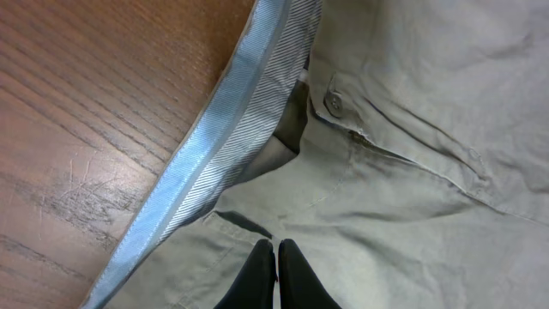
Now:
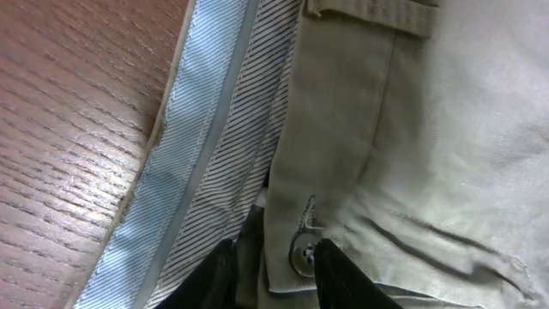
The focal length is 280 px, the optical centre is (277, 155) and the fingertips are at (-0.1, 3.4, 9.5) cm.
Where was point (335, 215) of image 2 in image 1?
[347, 89]
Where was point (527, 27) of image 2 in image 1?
out of view
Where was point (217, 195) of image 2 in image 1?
[277, 70]
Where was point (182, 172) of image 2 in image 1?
[257, 55]
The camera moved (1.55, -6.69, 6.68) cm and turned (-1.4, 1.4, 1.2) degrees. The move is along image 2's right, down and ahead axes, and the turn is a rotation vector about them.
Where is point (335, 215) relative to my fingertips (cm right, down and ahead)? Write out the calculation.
Same point in image 1: (347, 89)
Lens distortion: small
Without the rotation = (347, 89) rotated by (1.4, -1.4, -1.2) degrees = (339, 81)
Shift in y = 81 - 215 = -134 px
Pixels from centre = 81 - 155 = -74 px
Depth = (focal length · move down - pixels from centre · move ahead) / shift = (280 · (-6.69) - (-74) · 6.68) / (-134) = (-1873.2 - (-494.32)) / (-134) = -1378.88 / (-134) = 10.3 cm
Right of the camera = (x - centre x) · depth / focal length = (335 - 277) · 10.3 / 280 = 2.1 cm
Down from the camera = (y - centre y) · depth / focal length = (215 - 155) · 10.3 / 280 = 2.2 cm
From the fingertips = (right, down, depth) - fingertips = (2.1, 2.2, 10.3) - (-0.1, 3.4, 9.5) = (2.2, -1.2, 0.8) cm
Between the fingers? maybe
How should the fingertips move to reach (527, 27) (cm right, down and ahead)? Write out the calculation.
Same point in image 1: out of view, so can't triangulate
Depth ≈ 11.7 cm
Right of the camera ≈ 10.6 cm
Down from the camera ≈ -5.4 cm
From the fingertips = (right, down, depth) - fingertips = (10.6, -5.4, 11.7) - (-0.1, 3.4, 9.5) = (10.7, -8.8, 2.2) cm
Between the fingers? no
